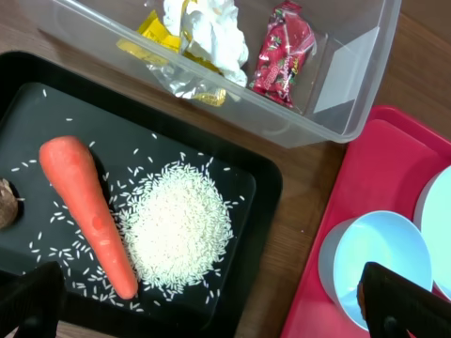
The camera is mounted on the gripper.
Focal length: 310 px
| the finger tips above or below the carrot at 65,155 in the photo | Below |
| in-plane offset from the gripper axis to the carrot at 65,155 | 0.120 meters to the left and 0.025 meters down |
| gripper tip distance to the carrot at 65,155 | 0.196 meters |
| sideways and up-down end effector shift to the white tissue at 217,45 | 0.003 meters to the right and 0.052 meters up |
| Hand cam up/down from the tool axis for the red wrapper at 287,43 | Up |
